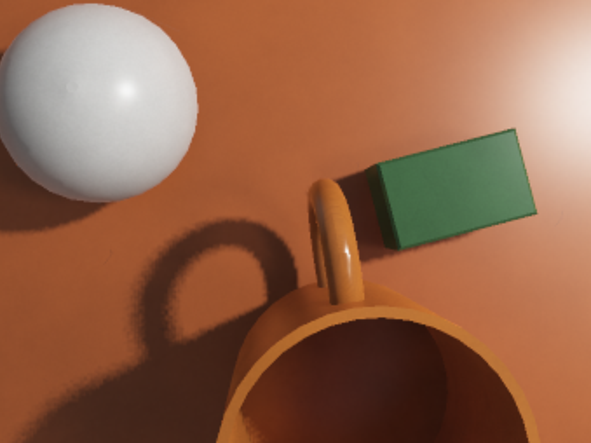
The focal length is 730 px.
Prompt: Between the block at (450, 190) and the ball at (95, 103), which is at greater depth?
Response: The block.

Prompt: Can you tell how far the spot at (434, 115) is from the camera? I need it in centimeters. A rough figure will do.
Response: Around 29 centimeters.

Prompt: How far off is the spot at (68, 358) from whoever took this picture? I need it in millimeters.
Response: Around 282 millimeters.

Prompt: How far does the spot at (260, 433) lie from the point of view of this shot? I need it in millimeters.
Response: Around 280 millimeters.

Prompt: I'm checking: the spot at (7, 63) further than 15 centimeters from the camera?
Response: Yes.

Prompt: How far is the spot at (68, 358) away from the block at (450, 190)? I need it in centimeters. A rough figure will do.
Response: Around 16 centimeters.

